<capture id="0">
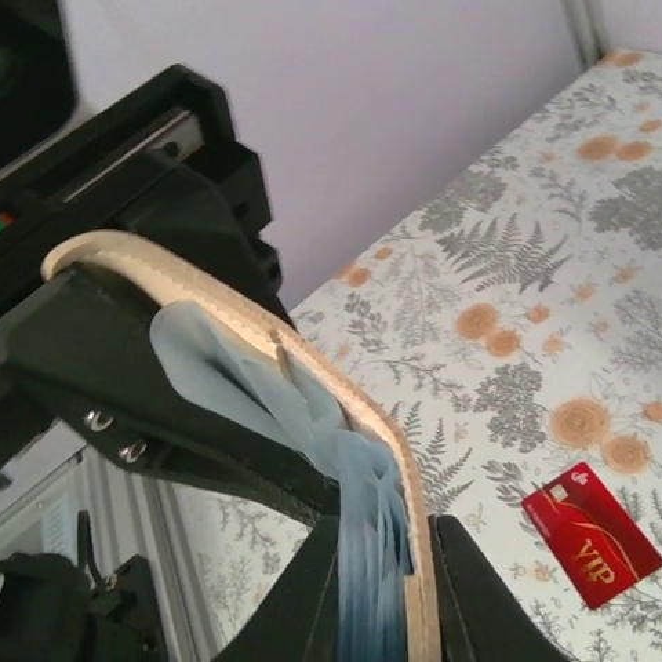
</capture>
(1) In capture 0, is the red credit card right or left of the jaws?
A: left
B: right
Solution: B
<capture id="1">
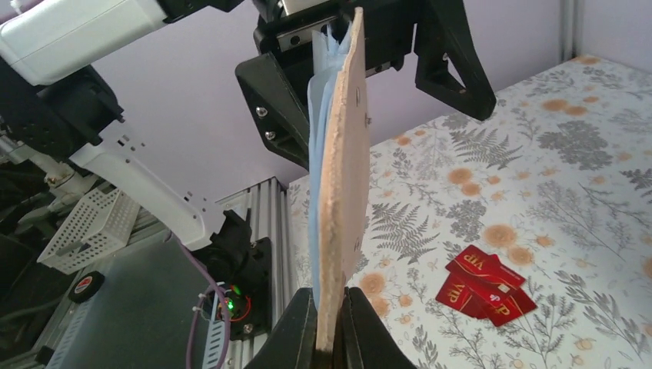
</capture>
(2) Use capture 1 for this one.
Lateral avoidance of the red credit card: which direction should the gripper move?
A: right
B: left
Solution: B
